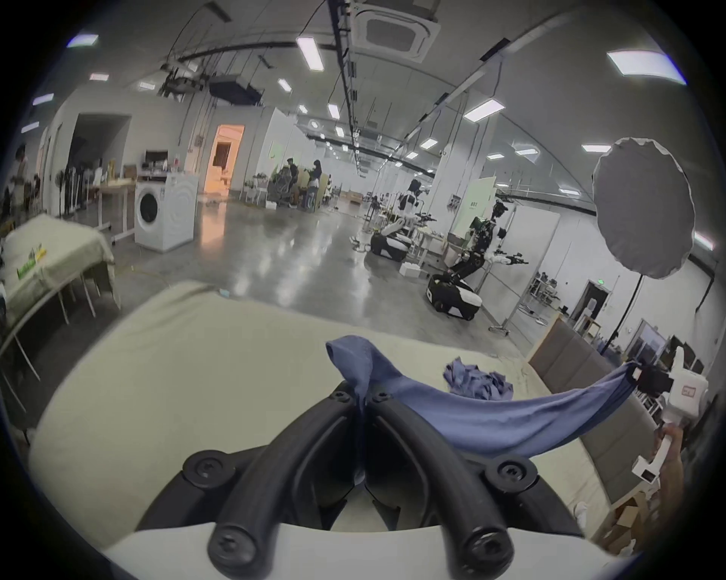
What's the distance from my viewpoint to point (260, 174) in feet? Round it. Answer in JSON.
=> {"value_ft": 18}
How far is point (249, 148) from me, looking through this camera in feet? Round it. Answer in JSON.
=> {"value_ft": 16}
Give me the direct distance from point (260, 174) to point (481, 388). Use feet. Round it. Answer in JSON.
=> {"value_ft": 23}
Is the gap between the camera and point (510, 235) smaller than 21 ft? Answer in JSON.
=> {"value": true}
